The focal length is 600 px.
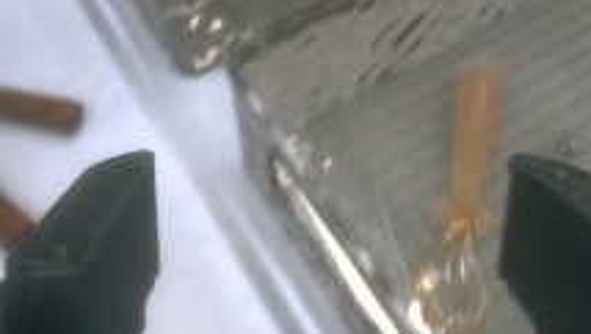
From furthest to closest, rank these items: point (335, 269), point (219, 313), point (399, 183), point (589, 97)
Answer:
point (589, 97) > point (399, 183) > point (219, 313) > point (335, 269)

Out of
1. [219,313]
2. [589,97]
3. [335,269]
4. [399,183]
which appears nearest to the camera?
[335,269]

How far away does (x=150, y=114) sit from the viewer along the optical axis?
0.937ft

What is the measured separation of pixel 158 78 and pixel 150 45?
0.074ft

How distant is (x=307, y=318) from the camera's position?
240 millimetres

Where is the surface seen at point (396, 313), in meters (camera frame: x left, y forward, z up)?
(-0.027, 0.166, -0.040)

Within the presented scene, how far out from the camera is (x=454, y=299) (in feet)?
0.79

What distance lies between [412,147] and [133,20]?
0.16 metres

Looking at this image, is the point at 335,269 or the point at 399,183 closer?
the point at 335,269

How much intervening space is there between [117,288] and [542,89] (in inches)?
10.24

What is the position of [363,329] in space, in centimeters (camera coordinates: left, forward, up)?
(-2.4, 22.0, -5.9)

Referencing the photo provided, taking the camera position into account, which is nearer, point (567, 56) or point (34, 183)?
point (34, 183)

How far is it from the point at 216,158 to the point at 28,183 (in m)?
0.09

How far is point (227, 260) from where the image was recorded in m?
0.25

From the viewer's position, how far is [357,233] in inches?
10.09

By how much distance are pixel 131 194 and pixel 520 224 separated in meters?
0.06

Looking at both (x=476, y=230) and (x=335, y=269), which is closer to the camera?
(x=335, y=269)

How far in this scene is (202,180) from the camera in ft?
0.88

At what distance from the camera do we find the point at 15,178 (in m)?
0.27

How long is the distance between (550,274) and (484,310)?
0.16 metres

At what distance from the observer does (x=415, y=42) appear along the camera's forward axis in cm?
28.0

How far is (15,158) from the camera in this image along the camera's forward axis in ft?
0.90

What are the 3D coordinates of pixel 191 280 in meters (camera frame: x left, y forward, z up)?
(0.043, 0.247, -0.047)
